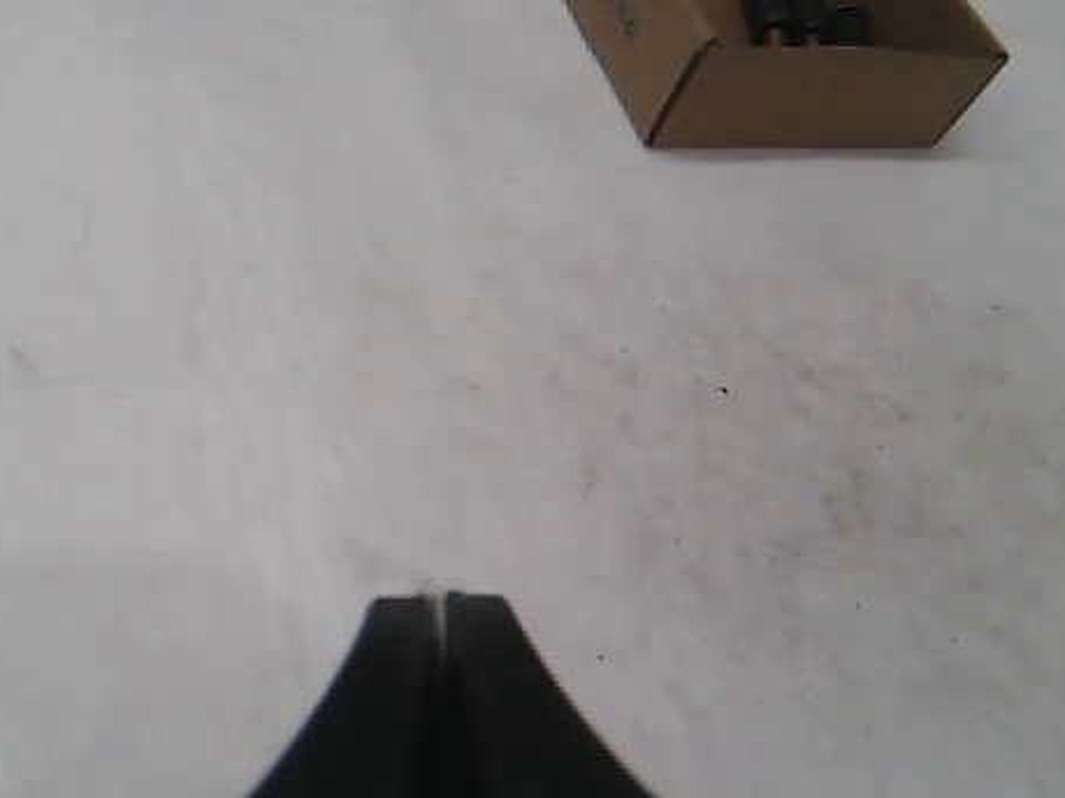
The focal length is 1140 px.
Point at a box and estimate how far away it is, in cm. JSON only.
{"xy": [778, 73], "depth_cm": 41.3}
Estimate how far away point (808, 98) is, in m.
0.430
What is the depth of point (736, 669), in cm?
30.5
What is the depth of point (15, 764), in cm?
24.0
